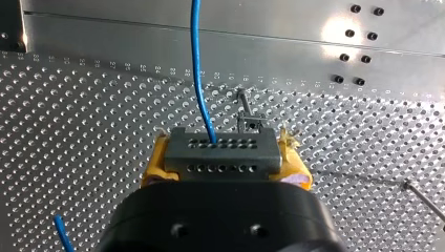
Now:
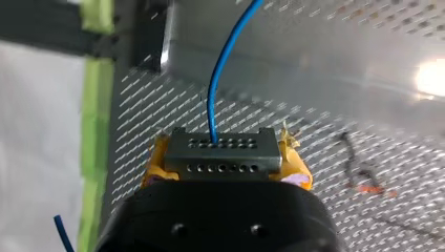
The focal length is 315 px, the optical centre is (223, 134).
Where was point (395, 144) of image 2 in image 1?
[286, 95]
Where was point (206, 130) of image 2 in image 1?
[95, 108]
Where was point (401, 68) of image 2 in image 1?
[281, 18]
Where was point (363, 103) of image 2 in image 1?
[251, 57]
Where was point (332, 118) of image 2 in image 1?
[224, 76]
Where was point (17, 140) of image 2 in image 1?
out of view
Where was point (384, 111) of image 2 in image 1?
[272, 64]
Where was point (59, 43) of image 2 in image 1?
out of view
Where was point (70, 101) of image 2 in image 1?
out of view
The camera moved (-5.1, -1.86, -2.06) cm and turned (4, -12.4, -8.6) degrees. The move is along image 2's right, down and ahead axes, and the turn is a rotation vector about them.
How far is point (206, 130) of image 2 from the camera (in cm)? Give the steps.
Match in image 1: (95, 108)
Lens distortion: small
With the camera's turn undone = (95, 108) rotated by (-4, 12.4, 8.6) degrees = (173, 118)
Shift in x = 173 - 206 = -33 px
Pixels from centre = 173 - 223 = -50 px
Depth = (focal length * move right - pixels from centre * move ahead) / shift = (315 * (-5.1) - (-50) * (-2.06)) / (-33) = (-1606.5 - 103) / (-33) = -1709.5 / (-33) = 51.8 cm
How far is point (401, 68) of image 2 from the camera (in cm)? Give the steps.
Match in image 1: (281, 18)
Lens distortion: small
With the camera's turn undone = (281, 18) rotated by (-4, 12.4, 8.6) degrees = (370, 51)
Shift in x = 370 - 401 = -31 px
Pixels from centre = 370 - 223 = 147 px
Depth = (focal length * move right - pixels from centre * move ahead) / shift = (315 * (-5.1) - 147 * (-2.06)) / (-31) = (-1606.5 - (-302.82)) / (-31) = -1303.68 / (-31) = 42.1 cm
